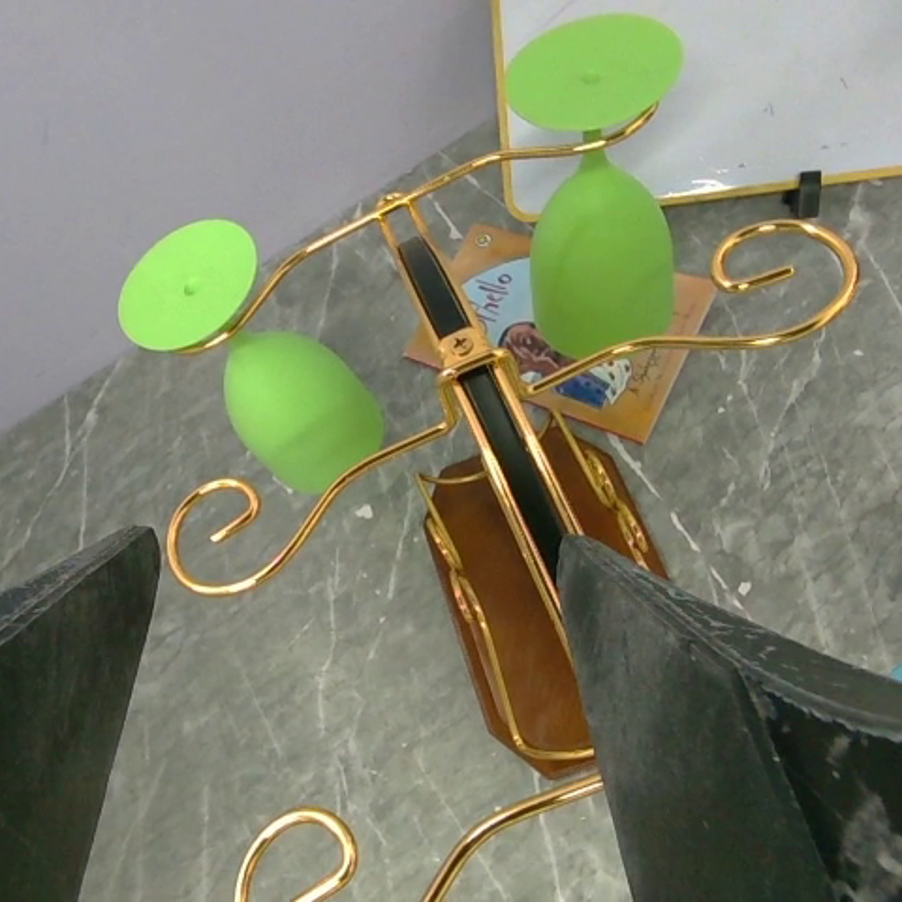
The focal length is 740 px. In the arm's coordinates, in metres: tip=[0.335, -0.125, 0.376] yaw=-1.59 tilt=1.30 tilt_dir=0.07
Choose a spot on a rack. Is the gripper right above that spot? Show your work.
Rack: pixel (506, 442)
Spot straight below the gripper: (543, 707)
Gap right in the image ~ 0.021 m (measured in the arm's xy plane; from this camera angle, the point appears left of the landing spot)
Gap up in the image ~ 0.054 m
Image right, in the arm's axes = (cos(yaw), sin(yaw)) = (cos(-1.59), sin(-1.59)) = (-0.019, -1.000)
Image up, in the arm's axes = (-sin(yaw), cos(yaw)) = (1.000, -0.019)
Move = gap right * image right + gap up * image up = 0.021 * (-0.019, -1.000) + 0.054 * (1.000, -0.019) = (0.054, -0.022) m
New position = tip + move = (0.335, -0.125) + (0.054, -0.022) = (0.389, -0.147) m
Length of the move = sqrt(0.054**2 + (-0.022)**2) = 0.058 m
Lined up (within 0.02 m)? 0.058 >= 0.02, so no
